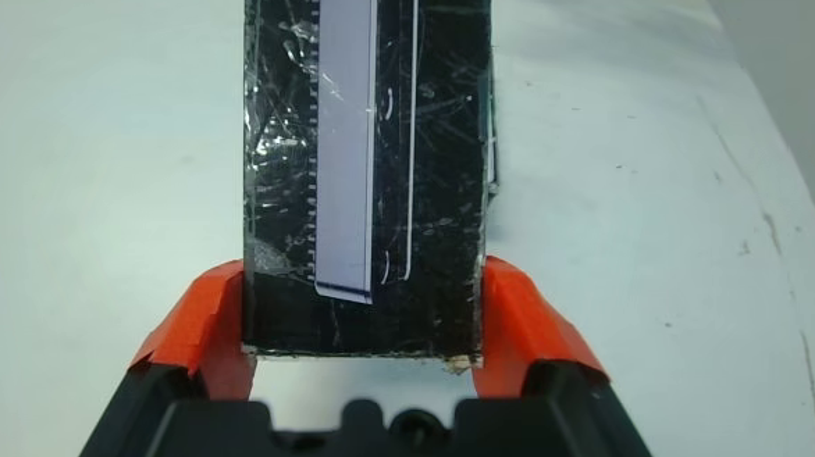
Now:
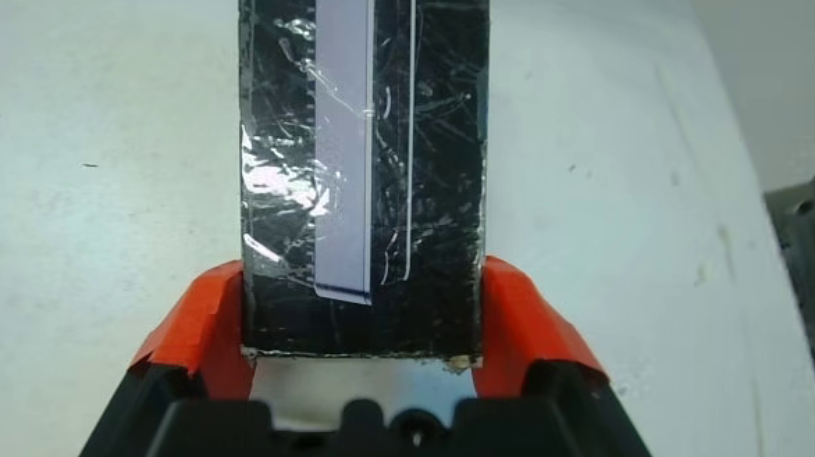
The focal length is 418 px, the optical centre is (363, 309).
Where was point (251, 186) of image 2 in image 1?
moved
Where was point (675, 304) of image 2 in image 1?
[717, 269]
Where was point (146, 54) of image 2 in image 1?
hidden
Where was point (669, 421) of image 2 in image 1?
[711, 355]
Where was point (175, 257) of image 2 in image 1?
hidden
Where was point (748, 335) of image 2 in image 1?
[795, 299]
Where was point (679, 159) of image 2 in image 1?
[722, 161]
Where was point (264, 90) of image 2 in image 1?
moved
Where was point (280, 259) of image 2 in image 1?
moved
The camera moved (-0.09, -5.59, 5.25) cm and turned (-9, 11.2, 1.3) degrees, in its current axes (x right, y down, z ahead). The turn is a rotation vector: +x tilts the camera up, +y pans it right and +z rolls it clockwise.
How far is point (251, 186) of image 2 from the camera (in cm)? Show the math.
Match in image 1: it moved, so can't triangulate
Depth ≈ 10.5 cm
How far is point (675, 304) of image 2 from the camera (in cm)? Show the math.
Match in image 1: (717, 269)
Lens distortion: small
Corrected for the turn = (717, 269) rotated by (9, -11.2, -1.3) degrees = (601, 204)
Parallax in y = 204 − 304 = -100 px
Pixels from centre = 204 − 309 = -105 px
Depth = (focal length × move down − pixels from centre × move ahead) ÷ parallax = (418 × (-5.59) − (-105) × 5.25) ÷ (-100) = (-2336.62 − (-551.25)) ÷ (-100) = -1785.37 ÷ (-100) = 17.9 cm
